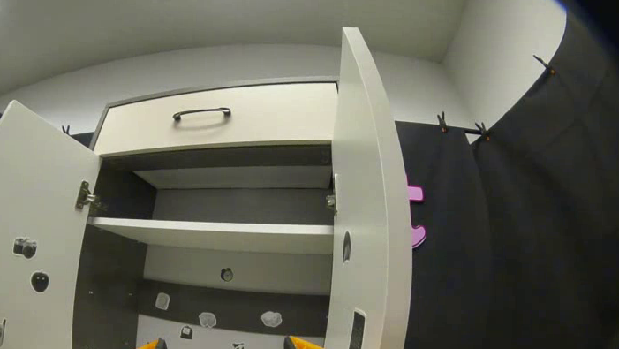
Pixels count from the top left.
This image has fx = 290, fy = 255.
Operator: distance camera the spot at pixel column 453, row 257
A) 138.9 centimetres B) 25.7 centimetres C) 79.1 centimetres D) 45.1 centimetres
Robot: C)
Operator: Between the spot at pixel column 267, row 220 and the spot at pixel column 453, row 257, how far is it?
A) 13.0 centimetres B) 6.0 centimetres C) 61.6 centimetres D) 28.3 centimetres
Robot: C)
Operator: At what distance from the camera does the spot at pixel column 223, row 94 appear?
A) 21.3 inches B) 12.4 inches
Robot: A)
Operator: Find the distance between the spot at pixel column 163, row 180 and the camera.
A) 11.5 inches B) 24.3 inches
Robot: B)
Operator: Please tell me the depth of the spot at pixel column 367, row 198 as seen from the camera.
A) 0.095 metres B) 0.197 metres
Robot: B)
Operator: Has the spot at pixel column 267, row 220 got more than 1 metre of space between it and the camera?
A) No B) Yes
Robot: A)
